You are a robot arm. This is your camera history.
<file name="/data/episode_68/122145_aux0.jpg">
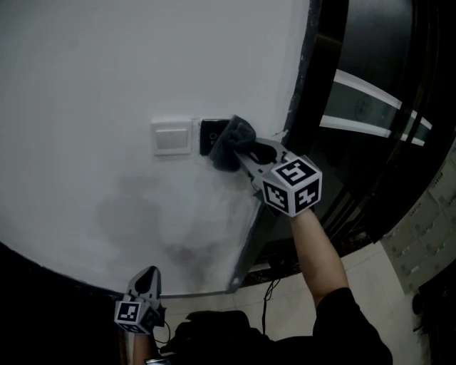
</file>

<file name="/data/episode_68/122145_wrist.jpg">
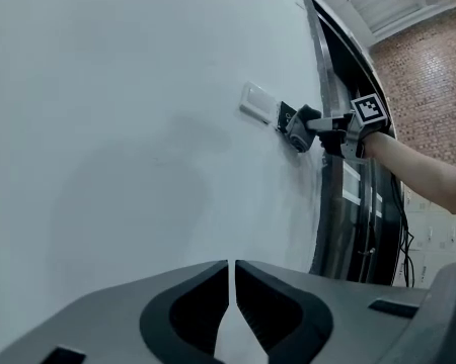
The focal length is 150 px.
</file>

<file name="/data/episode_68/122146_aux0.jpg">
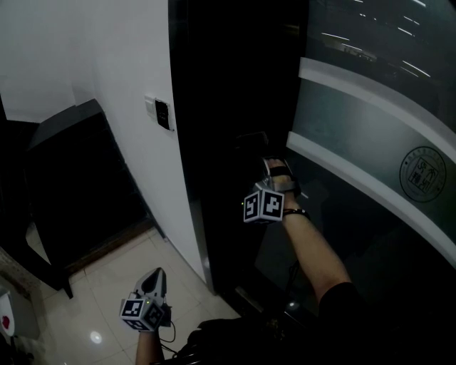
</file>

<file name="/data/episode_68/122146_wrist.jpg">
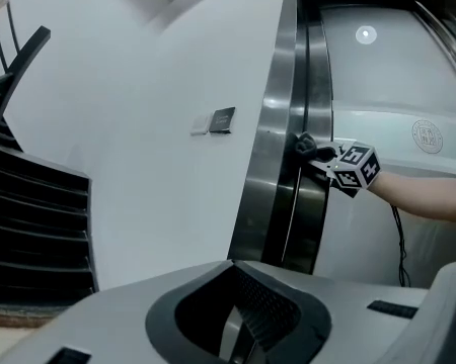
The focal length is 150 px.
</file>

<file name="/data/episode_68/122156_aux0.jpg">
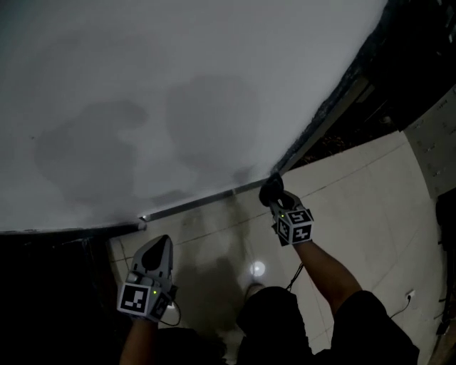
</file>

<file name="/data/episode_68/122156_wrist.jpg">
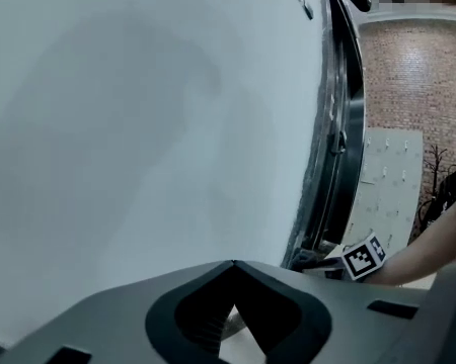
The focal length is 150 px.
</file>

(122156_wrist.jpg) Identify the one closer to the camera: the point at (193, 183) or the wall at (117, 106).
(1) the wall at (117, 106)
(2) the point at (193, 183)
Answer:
(1)
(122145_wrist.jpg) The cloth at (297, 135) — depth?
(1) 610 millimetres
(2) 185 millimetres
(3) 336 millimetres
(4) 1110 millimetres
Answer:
(3)
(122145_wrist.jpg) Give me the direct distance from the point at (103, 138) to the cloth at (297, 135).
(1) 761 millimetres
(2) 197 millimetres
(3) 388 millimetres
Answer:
(3)
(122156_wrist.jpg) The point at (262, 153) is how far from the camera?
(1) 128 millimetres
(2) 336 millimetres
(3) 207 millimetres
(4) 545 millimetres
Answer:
(2)
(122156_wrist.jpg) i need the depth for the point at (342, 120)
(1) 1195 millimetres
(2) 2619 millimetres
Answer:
(1)
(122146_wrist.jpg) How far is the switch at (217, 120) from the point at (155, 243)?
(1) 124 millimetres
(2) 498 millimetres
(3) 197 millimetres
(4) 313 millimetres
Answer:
(2)
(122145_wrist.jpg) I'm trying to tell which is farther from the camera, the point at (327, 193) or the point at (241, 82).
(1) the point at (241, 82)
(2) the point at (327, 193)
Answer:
(2)
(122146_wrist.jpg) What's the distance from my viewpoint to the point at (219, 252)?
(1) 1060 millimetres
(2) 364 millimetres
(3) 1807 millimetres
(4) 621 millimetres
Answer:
(2)
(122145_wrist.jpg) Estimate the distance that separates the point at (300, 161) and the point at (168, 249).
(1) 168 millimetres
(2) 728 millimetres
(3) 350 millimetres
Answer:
(3)
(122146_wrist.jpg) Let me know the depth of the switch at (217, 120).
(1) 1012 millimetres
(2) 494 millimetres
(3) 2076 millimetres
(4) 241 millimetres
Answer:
(2)
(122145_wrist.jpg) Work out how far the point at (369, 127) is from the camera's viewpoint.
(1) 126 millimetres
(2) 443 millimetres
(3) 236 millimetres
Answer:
(3)
